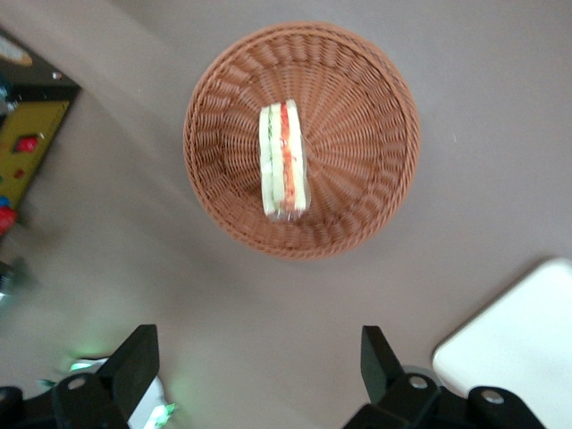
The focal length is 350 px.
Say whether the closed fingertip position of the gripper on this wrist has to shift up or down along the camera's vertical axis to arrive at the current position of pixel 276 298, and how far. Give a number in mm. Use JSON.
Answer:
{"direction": "down", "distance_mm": 79}

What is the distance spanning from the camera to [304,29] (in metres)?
0.389

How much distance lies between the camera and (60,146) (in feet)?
1.639

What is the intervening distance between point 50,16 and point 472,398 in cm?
58.6

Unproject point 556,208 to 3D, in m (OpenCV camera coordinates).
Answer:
(0.389, -0.015, 0.499)

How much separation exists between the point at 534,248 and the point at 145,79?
2.015ft

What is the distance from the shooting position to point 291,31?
39.0cm

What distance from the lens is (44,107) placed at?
0.423 metres

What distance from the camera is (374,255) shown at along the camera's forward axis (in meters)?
0.537

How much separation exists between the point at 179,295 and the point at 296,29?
434mm

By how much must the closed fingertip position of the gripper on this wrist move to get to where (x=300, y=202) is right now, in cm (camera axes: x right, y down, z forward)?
(2.6, -7.1, 22.1)

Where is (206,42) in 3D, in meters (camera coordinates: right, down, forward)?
(-0.106, -0.228, 0.445)

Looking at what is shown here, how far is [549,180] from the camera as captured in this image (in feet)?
1.596

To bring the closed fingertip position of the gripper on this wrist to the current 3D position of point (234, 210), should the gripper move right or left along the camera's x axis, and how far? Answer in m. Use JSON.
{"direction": "left", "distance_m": 0.063}

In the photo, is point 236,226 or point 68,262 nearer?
point 236,226

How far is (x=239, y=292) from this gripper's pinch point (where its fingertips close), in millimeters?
419

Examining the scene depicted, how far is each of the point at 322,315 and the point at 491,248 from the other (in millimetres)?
283

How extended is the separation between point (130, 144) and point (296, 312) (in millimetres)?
365

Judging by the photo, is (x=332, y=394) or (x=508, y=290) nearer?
(x=508, y=290)

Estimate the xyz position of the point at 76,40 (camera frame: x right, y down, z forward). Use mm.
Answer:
(-278, -234, 452)

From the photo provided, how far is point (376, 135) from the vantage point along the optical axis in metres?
0.463

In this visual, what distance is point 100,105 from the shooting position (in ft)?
1.567

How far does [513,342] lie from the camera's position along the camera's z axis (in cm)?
57.5

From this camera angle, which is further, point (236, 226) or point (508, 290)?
point (508, 290)

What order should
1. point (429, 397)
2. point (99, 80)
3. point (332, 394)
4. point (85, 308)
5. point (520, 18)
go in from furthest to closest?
point (332, 394) > point (85, 308) > point (99, 80) > point (520, 18) > point (429, 397)

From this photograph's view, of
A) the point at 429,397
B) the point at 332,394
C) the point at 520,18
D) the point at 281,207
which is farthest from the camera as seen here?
the point at 332,394

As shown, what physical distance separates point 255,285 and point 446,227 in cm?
30.9
